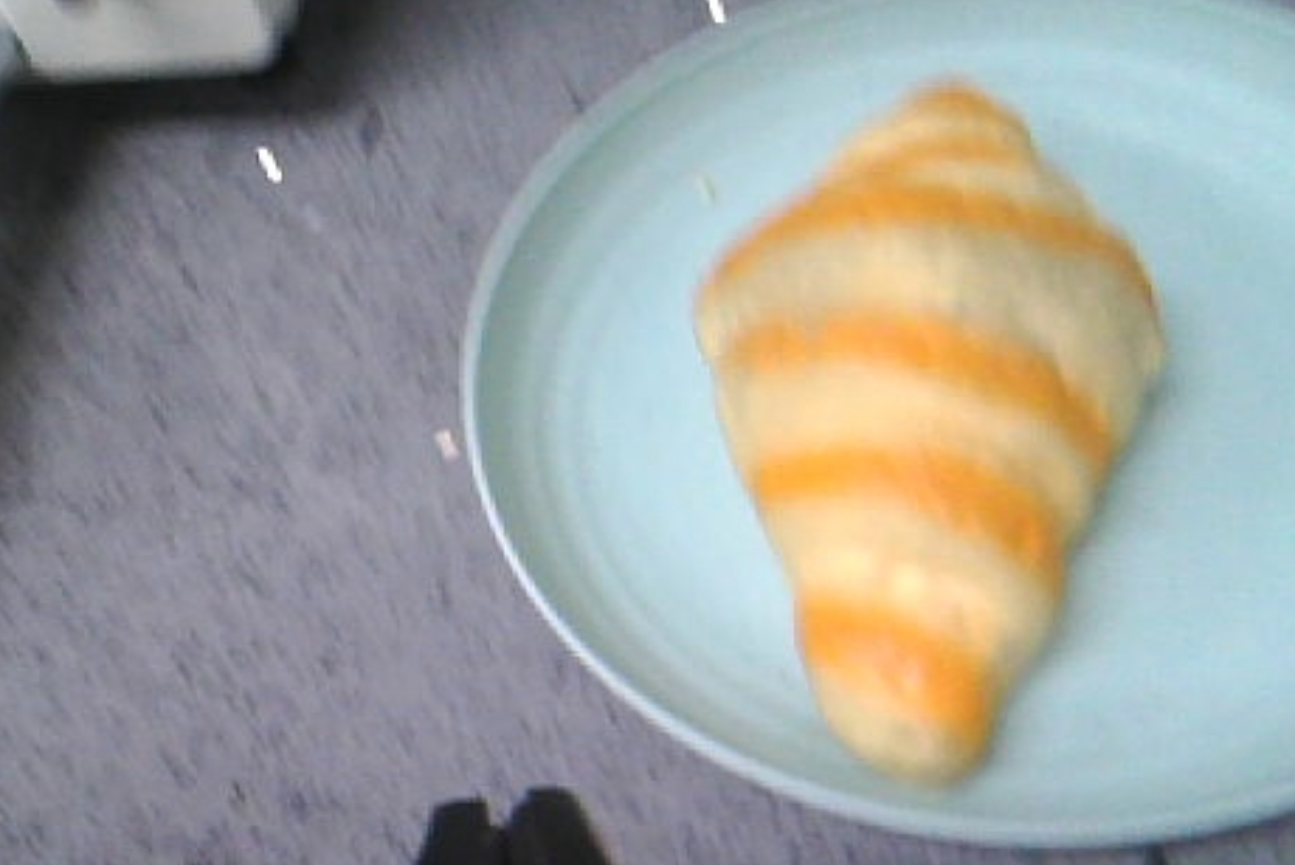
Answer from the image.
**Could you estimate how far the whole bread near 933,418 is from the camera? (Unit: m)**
0.233

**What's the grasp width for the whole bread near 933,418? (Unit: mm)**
78

